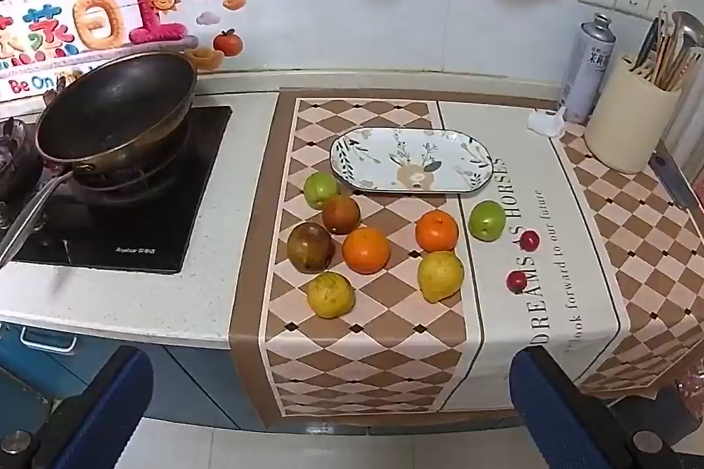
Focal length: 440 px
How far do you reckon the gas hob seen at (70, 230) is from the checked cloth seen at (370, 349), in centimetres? 53.6
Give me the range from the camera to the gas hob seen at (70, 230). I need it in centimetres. 66.0
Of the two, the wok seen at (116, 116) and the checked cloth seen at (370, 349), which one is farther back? wok
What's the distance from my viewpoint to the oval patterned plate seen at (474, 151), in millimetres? 734
